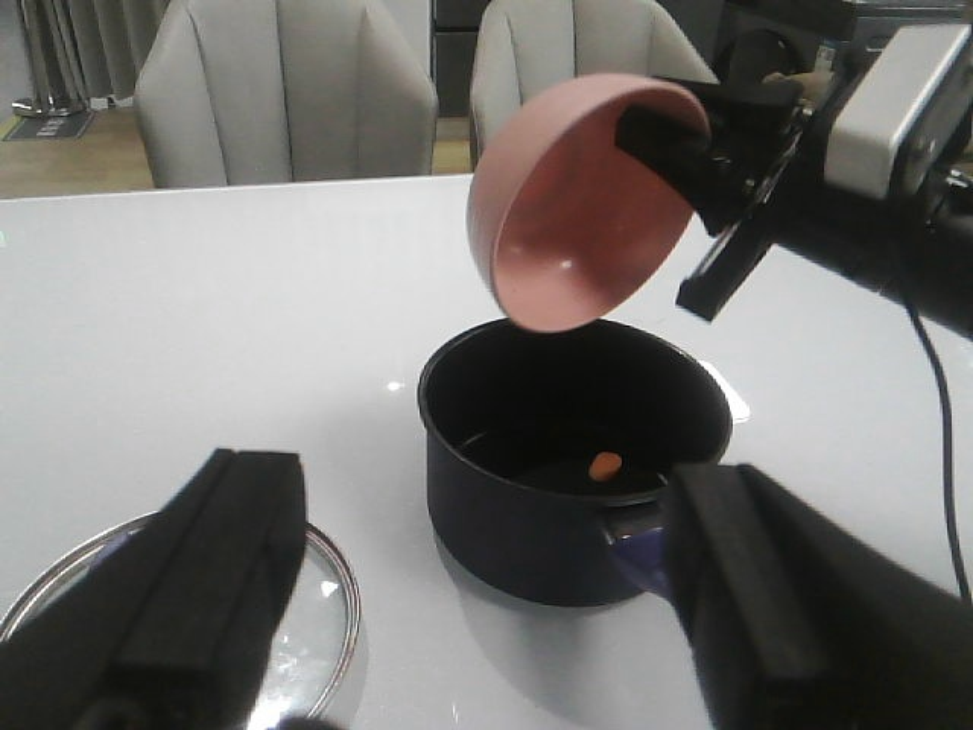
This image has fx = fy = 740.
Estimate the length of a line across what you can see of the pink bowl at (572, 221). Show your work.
Real size ≈ 12.3 cm
Edges: (556, 331), (605, 75)
Apparent size = √((605 - 556)² + (331 - 75)²) = 261 px
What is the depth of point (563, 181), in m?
0.38
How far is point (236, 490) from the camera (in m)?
0.10
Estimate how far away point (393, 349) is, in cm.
60.0
